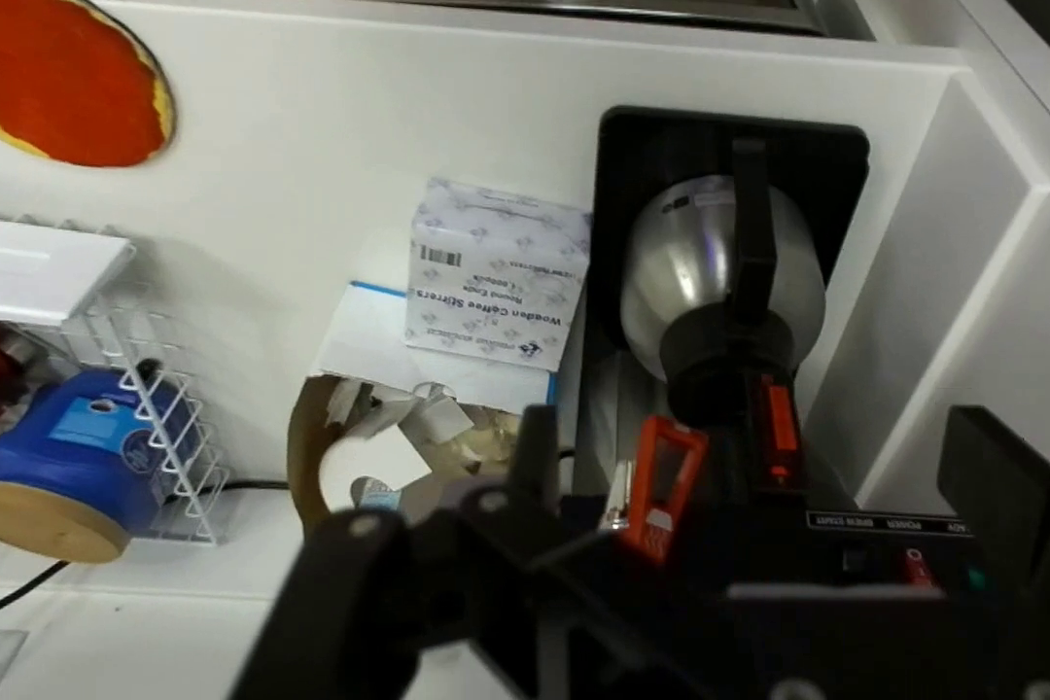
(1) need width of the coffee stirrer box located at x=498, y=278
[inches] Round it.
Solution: 6 in
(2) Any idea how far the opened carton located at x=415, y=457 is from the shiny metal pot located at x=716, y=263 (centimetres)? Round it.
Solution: 38 cm
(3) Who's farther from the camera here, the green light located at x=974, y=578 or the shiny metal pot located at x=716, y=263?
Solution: The shiny metal pot
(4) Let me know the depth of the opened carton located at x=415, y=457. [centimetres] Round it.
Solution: 72 cm
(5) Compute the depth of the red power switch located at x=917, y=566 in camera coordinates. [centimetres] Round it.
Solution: 31 cm
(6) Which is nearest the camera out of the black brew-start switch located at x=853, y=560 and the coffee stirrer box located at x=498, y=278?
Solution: The black brew-start switch
